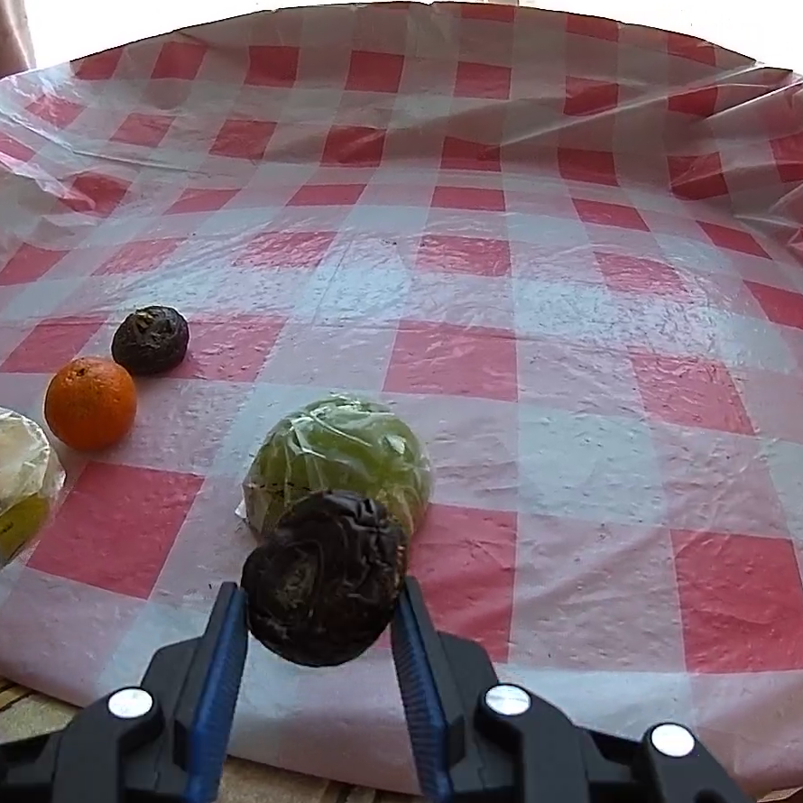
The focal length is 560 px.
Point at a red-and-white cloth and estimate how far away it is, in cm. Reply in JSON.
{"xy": [682, 306], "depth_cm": 26.1}
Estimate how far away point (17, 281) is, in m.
0.378
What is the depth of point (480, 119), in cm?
44.8
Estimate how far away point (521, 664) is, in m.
0.142
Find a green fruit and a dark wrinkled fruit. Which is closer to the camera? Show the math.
Green fruit: at (336, 444), depth ≈ 16.6 cm
Dark wrinkled fruit: at (326, 583), depth ≈ 11.1 cm
Compare the depths: 11.1 < 16.6
Closer: dark wrinkled fruit
